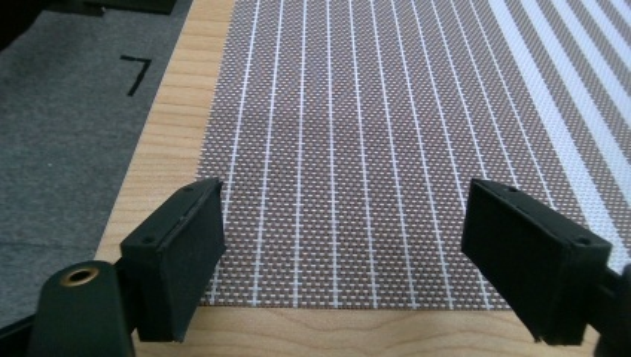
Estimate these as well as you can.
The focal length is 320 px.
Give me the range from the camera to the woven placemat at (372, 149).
~5.3 in.
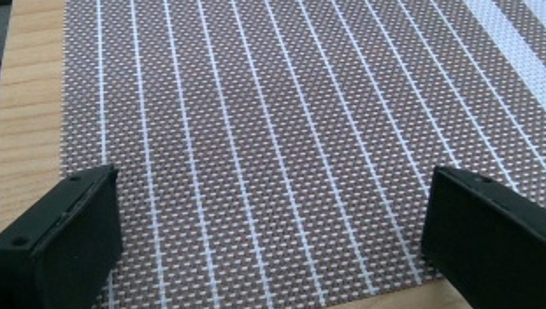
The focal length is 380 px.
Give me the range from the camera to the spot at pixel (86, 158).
~4.3 in.
